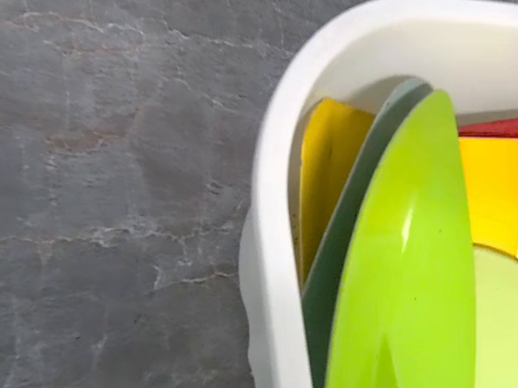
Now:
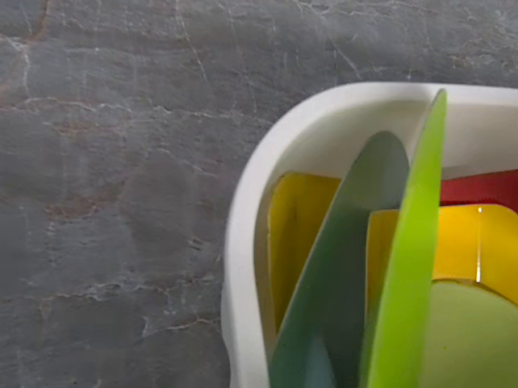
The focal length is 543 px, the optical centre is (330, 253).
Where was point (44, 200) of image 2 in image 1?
[44, 130]
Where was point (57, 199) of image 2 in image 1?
[59, 129]
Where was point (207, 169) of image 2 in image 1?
[228, 105]
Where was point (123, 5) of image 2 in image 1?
out of view
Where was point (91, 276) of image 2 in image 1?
[97, 218]
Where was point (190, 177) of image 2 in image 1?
[208, 113]
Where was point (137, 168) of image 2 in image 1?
[150, 99]
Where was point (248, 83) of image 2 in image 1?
[275, 10]
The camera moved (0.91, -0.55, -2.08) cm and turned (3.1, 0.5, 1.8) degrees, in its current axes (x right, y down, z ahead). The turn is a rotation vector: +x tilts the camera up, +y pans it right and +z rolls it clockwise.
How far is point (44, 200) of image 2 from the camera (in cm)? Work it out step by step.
In image 1: (44, 130)
Lens distortion: small, but non-square pixels can throw off triangulation
Depth ≈ 17.1 cm
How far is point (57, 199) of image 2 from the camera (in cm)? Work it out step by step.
In image 1: (59, 129)
Lens distortion: small, but non-square pixels can throw off triangulation
Depth ≈ 17.3 cm
